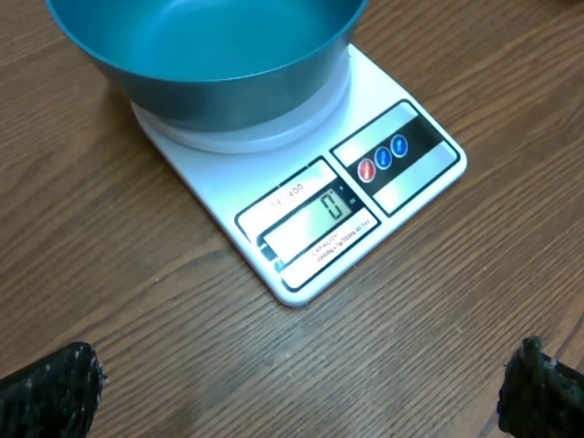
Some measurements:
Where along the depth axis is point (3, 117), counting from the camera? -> Approx. 30.2 centimeters
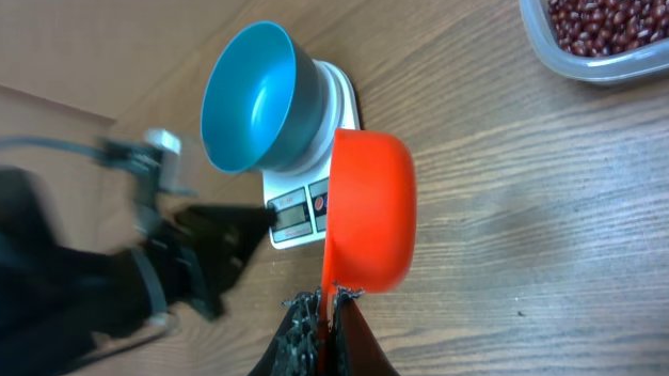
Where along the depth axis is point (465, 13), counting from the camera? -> Approx. 33.2 centimeters
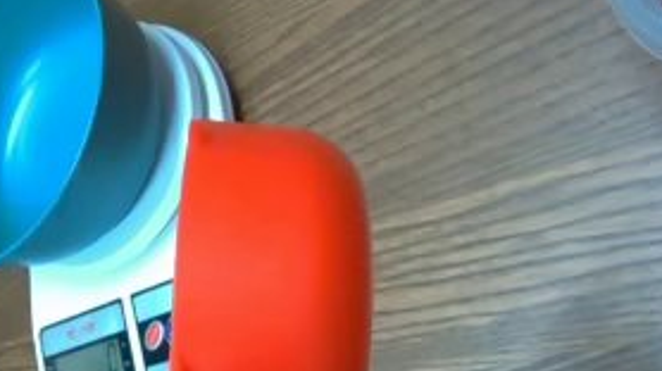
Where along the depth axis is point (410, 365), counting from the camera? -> Approx. 33.1 centimeters
